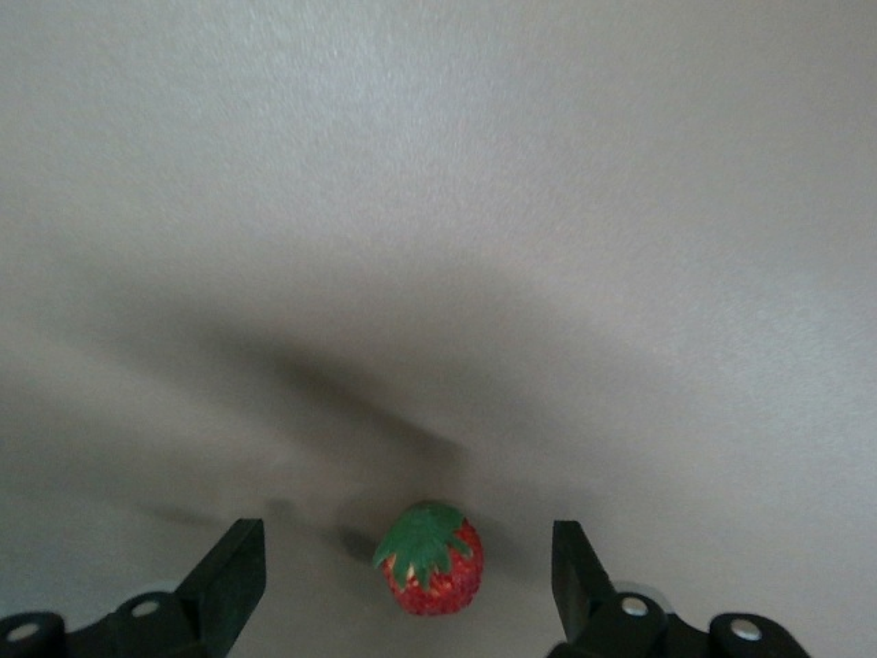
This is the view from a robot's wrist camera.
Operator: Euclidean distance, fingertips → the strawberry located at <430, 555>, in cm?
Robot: Approximately 1.4cm.
